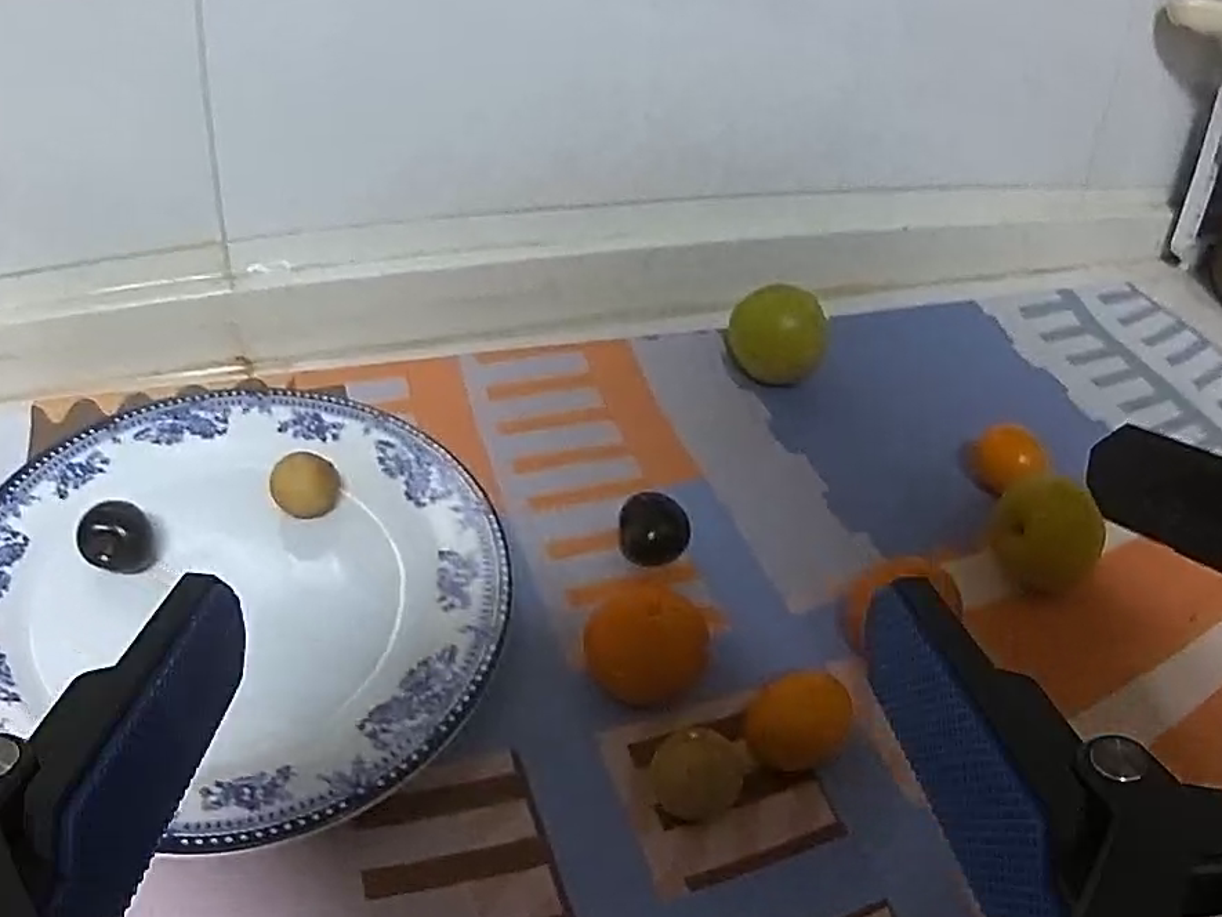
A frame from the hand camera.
**Question:** Is the strip of image to the left of the small yellow fruit at 1050,533 narrower than the strip to its right? Answer in JSON.
**Answer:** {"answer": "no"}

**Question:** If this picture were rotated 180 degrees, would the small yellow fruit at 1050,533 end up to the left or right of the green fruit at 773,333? Answer in JSON.
**Answer:** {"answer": "left"}

**Question:** Rotate the picture 90 degrees anticlockwise: which edge, bottom or top, is the blue-and-white plate at 374,608 now closer to? Answer in JSON.
**Answer:** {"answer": "bottom"}

